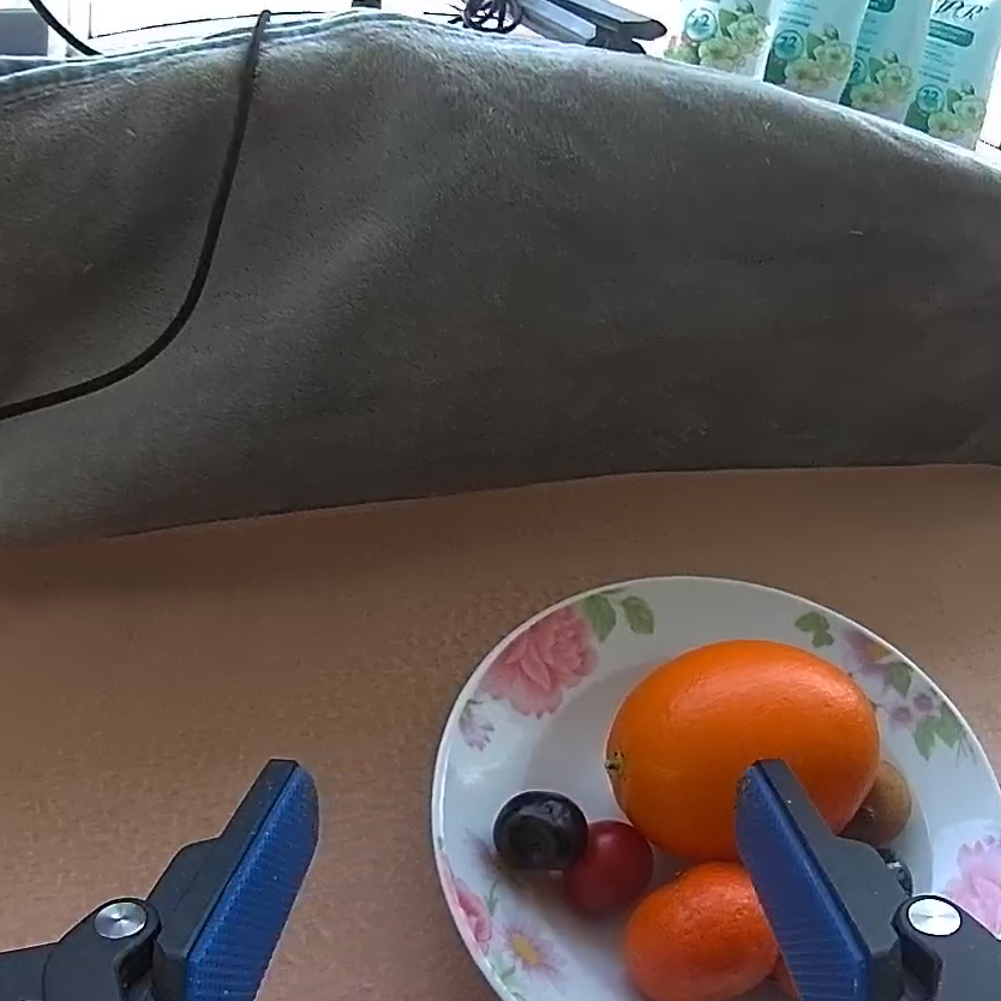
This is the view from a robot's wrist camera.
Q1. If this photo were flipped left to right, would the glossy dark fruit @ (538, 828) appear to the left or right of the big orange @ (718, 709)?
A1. right

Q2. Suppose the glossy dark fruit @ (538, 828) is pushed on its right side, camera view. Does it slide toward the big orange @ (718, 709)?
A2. no

